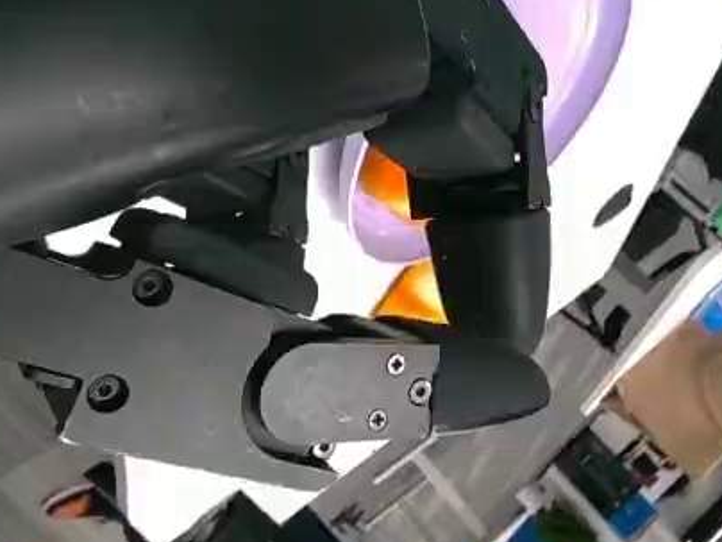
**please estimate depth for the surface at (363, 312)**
482 mm

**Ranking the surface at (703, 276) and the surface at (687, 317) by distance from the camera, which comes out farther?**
the surface at (687, 317)

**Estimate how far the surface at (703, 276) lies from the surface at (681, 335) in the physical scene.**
284 mm

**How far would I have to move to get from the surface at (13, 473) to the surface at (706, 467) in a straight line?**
1517 mm

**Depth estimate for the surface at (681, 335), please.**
1252 mm

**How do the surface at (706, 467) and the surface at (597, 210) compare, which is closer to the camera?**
the surface at (597, 210)

